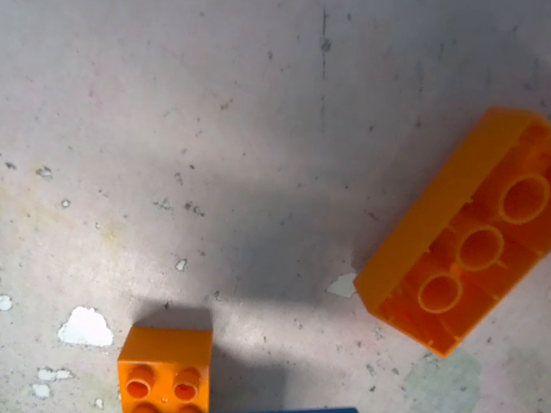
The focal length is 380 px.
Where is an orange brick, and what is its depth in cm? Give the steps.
Position in the image: (166, 359)
Edges: (118, 371), (209, 376)
Apparent size = sqrt((209 - 118)**2 + (376 - 371)**2) = 91 px
Actual size ~ 3.1 cm
Depth = focal length * actual size / apparent size = 380 * 3.1 / 91 = 12.9 cm
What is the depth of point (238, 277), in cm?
13.9
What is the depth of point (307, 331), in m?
0.148
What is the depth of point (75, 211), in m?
0.131
